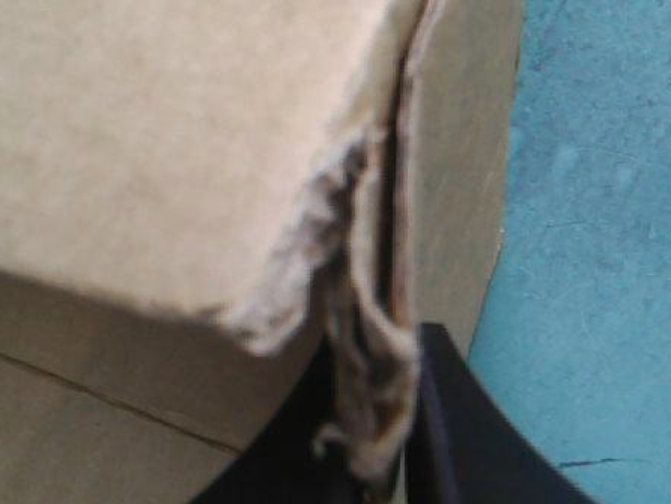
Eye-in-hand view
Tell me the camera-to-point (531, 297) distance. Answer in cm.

25.2

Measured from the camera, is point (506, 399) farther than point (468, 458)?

yes

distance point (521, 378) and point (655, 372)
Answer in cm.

4.2

